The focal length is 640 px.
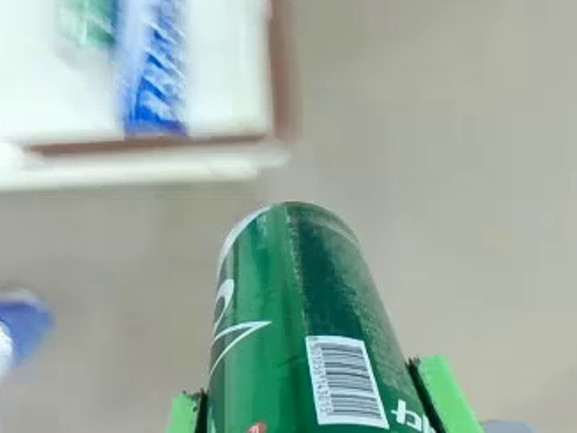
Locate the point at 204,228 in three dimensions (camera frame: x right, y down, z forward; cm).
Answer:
(-7.3, 1.0, 54.6)

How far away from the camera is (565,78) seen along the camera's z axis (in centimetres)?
61.3

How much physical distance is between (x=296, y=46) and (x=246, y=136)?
0.24 meters

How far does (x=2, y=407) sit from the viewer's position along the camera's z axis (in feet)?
1.68

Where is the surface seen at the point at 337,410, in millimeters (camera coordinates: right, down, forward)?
(8, 34, 106)

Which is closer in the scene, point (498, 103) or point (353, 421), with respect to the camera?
point (353, 421)

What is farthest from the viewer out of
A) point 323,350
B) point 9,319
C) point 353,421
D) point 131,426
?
point 131,426

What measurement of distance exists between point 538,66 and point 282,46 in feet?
1.20

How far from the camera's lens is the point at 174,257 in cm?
54.2

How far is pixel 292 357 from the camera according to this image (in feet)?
0.40

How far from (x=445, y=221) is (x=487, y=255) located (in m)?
0.06

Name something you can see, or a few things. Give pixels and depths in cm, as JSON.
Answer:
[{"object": "tilted green can", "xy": [317, 359], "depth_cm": 12.1}]

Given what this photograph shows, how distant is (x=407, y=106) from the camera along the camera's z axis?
0.58 meters

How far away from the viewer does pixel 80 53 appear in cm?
50.8

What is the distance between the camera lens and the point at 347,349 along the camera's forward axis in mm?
125

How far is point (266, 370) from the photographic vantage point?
0.12 meters

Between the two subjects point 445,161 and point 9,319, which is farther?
point 445,161

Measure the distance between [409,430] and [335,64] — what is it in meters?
0.49
